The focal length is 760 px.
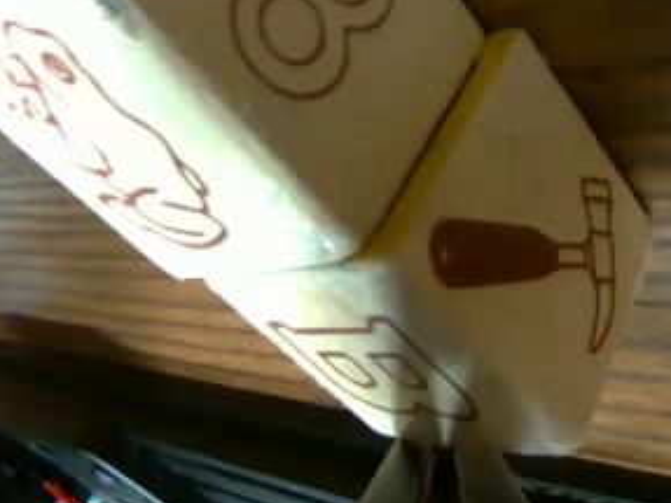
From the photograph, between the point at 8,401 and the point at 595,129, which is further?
the point at 8,401

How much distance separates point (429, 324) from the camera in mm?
68

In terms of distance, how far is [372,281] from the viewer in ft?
0.215

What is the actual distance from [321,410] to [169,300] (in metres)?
0.046

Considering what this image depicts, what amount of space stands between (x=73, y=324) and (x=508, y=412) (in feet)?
0.634

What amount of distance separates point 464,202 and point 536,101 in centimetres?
1.4

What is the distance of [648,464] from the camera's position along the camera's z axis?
0.133m

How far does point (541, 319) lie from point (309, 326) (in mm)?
23

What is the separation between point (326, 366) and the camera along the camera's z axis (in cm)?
8.1

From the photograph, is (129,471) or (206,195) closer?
(206,195)

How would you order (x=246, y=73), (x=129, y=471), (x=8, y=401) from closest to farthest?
(x=246, y=73) < (x=129, y=471) < (x=8, y=401)

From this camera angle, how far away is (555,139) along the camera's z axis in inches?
2.89

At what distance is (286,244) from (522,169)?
2.4 centimetres

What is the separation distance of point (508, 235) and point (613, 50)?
2.0cm

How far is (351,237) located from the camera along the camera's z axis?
0.207 feet

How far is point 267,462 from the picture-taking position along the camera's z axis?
19.8 centimetres

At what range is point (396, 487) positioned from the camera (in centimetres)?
7.5

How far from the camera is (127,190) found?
6.9cm

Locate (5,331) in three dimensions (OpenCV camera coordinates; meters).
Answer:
(-0.119, 0.028, 0.299)

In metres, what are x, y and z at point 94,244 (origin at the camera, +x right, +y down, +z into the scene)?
(-0.054, -0.002, 0.181)

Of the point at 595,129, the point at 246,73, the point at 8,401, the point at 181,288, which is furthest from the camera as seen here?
the point at 8,401

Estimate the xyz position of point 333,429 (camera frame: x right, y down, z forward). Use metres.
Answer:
(0.000, 0.043, 0.191)

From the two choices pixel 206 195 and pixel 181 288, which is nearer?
pixel 206 195
